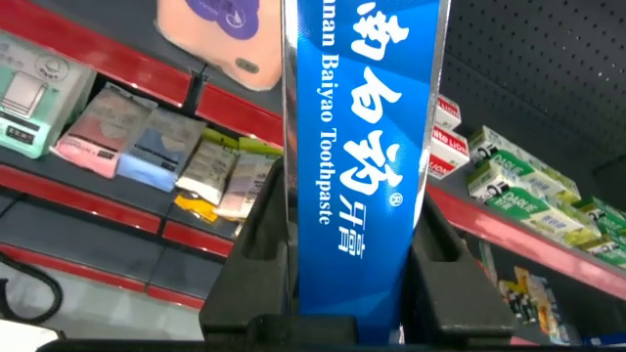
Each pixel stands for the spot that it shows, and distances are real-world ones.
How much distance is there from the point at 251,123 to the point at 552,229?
0.49 m

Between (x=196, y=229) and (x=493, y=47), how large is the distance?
0.71 meters

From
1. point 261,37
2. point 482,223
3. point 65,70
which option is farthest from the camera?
point 65,70

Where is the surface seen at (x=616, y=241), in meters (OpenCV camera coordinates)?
(0.526, 0.106, 0.541)

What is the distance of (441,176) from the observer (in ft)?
1.49

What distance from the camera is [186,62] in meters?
0.36

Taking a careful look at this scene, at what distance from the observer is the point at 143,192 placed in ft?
2.28

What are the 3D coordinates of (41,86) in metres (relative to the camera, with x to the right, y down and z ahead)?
(-0.513, -0.178, 0.619)

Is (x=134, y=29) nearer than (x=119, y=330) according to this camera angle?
Yes

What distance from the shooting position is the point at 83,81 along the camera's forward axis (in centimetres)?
66.1

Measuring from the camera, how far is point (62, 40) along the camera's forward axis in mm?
337

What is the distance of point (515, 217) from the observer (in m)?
0.49

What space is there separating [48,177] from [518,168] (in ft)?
2.84

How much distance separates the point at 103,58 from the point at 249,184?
0.43m

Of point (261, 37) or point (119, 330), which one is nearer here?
point (261, 37)

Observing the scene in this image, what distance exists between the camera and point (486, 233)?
494 mm

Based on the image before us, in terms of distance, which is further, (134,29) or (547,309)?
(547,309)

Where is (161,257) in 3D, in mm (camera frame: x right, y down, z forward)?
(-460, 250, 1011)

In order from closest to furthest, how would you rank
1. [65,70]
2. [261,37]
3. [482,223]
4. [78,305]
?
1. [261,37]
2. [482,223]
3. [65,70]
4. [78,305]

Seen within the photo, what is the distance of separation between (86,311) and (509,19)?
1284 mm

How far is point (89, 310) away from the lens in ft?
3.16

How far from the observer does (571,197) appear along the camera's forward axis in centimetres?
54.3

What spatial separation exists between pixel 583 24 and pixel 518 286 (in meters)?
0.83
